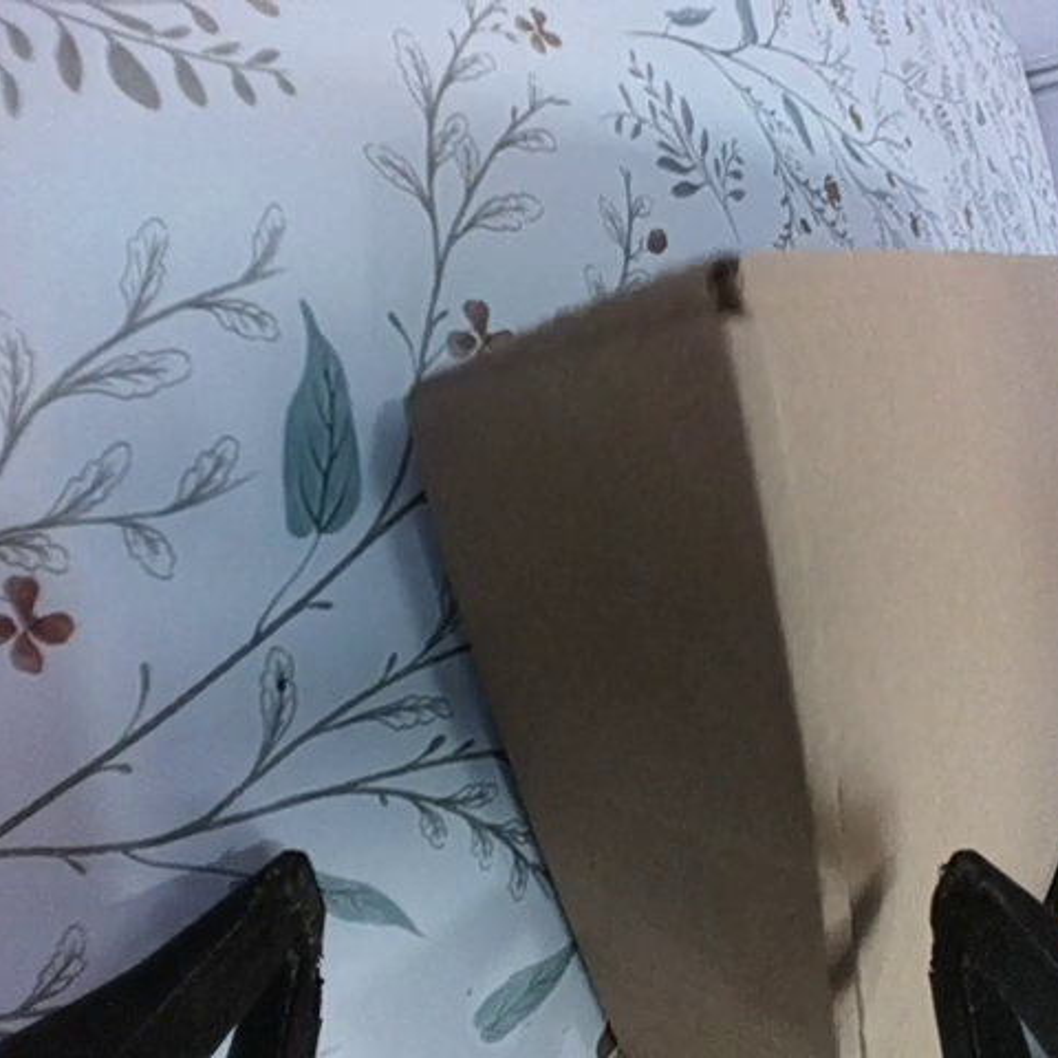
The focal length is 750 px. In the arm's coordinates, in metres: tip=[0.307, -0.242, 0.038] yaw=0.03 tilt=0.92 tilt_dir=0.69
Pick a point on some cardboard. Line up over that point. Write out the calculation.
Cardboard: pixel (768, 512)
Going straight down, the gripper lands at: (459, 834)
Error right in the picture ≈ -0.004 m
Error up in the picture ≈ 0.051 m
Picture right, in the arm's axes = (cos(yaw), sin(yaw)) = (cos(0.03), sin(0.03)) = (1.000, 0.030)
Picture up, in the arm's axes = (-sin(yaw), cos(yaw)) = (-0.030, 1.000)
Move = error right × picture right + error up × picture up = -0.004 × (1.000, 0.030) + 0.051 × (-0.030, 1.000) = (-0.006, 0.051) m
Target = tip + move = (0.307, -0.242) + (-0.006, 0.051) = (0.301, -0.191) m
Distance to move = √((-0.006)² + 0.051²) = 0.051 m
Lined up already (within 0.02 m)? 0.051 ≥ 0.02, so no
